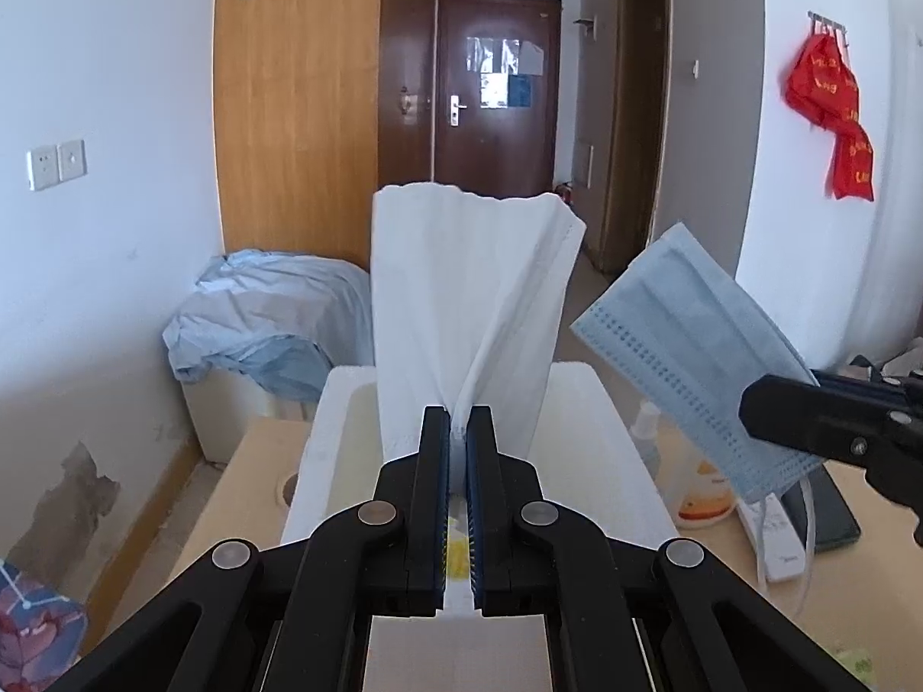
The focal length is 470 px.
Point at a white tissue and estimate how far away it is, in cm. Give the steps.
Location: (470, 275)
Edges: (374, 320), (557, 329)
Apparent size = √((557 - 374)² + (329 - 320)²) = 183 px
True size ≈ 5.8 cm
Depth = focal length × true size / apparent size = 470 × 5.8 / 183 = 14.9 cm
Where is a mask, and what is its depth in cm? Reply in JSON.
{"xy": [678, 327], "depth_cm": 13.3}
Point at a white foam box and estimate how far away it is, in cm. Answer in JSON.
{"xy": [457, 661], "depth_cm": 16.5}
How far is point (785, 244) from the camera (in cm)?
141.2
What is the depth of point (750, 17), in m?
1.19
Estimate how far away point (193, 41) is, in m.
1.16
